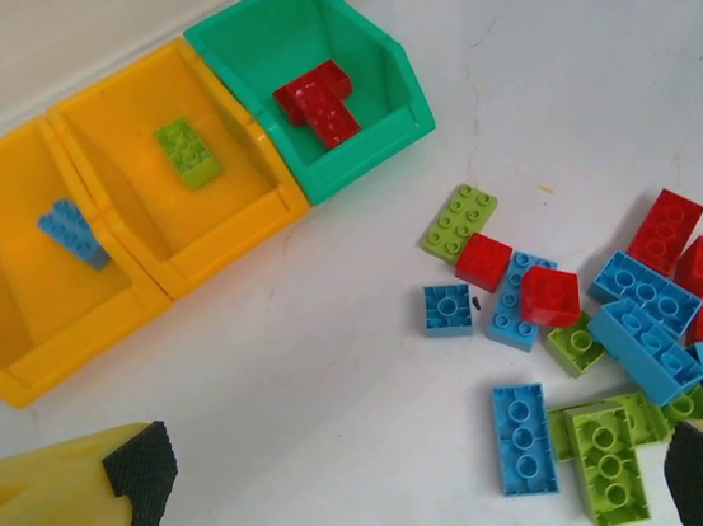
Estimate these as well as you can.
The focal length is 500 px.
Along the gripper's pointing direction, the blue brick lies ahead of the fingertips by 289 mm.
Seen from the wrist camera, the blue brick is offset from the fingertips by 268 mm to the left.
To line up with the end bin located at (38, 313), the gripper must shift left.
